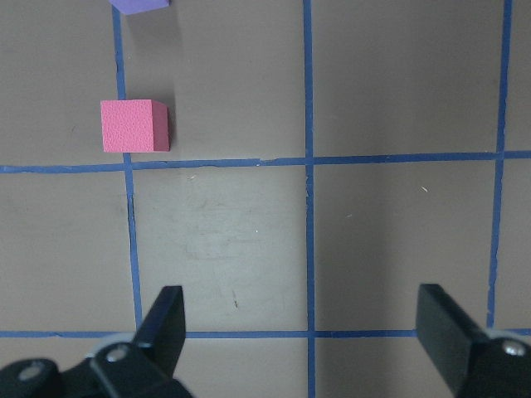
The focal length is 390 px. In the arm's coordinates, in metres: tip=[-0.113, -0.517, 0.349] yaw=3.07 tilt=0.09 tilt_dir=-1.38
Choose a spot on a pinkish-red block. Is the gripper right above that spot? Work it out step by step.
Pinkish-red block: pixel (133, 123)
Spot straight below the gripper: (294, 195)
Offset right in the image ≈ -0.184 m
Offset up in the image ≈ 0.092 m
Image right, in the arm's axes = (cos(yaw), sin(yaw)) = (cos(3.07), sin(3.07)) = (-0.997, 0.072)
Image up, in the arm's axes = (-sin(yaw), cos(yaw)) = (-0.072, -0.997)
Move = offset right × image right + offset up × image up = -0.184 × (-0.997, 0.072) + 0.092 × (-0.072, -0.997) = (0.177, -0.105) m
New position = tip + move = (-0.113, -0.517) + (0.177, -0.105) = (0.064, -0.622) m
Length of the move = √(0.177² + (-0.105)²) = 0.206 m
Lined up (within 0.02 m)? 0.206 ≥ 0.02, so no
